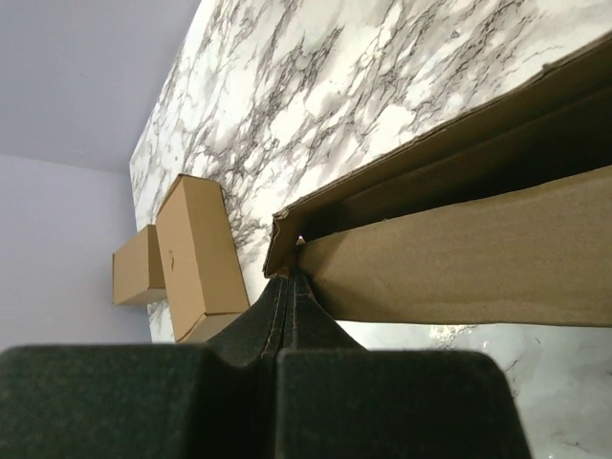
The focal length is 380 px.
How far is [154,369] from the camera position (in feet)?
0.107

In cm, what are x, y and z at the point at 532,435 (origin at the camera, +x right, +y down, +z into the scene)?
(11.9, 10.7, 19.7)

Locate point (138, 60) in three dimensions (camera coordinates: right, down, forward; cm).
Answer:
(-29.3, -29.8, 63.7)

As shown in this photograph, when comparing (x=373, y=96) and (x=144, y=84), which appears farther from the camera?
(x=144, y=84)

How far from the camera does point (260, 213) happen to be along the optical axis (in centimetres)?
40.6

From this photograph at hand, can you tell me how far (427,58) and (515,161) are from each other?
0.199 metres

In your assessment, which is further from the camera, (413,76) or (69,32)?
(69,32)

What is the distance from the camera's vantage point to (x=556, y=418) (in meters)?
0.190

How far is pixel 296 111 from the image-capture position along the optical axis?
1.222ft

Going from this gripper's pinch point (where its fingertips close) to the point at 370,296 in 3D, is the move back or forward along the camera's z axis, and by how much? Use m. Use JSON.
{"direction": "back", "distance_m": 0.034}

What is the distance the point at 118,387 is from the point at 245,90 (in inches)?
18.37

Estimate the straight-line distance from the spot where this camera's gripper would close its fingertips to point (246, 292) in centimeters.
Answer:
27.8

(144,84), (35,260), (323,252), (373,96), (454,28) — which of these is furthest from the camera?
(144,84)

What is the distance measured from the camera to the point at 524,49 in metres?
0.214

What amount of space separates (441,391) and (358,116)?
301 millimetres

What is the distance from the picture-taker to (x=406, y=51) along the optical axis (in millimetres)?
277

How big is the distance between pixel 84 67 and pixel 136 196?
24.5 centimetres

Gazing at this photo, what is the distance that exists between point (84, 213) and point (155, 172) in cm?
18.0

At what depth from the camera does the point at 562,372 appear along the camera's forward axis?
0.189m

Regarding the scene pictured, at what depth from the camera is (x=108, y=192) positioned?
78.3 cm

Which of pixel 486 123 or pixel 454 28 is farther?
pixel 454 28

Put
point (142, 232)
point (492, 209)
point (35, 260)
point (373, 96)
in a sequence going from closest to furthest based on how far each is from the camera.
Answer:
point (492, 209), point (373, 96), point (142, 232), point (35, 260)

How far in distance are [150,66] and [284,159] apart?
0.433 metres

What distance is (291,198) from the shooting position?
0.369 metres

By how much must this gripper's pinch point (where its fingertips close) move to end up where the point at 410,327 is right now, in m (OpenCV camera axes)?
(0.077, 0.046, 0.109)

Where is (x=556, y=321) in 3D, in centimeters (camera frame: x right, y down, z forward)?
(5.1, 1.8, 7.7)

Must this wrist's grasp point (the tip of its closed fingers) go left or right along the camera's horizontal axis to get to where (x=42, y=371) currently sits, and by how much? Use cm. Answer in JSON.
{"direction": "left", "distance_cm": 1.7}
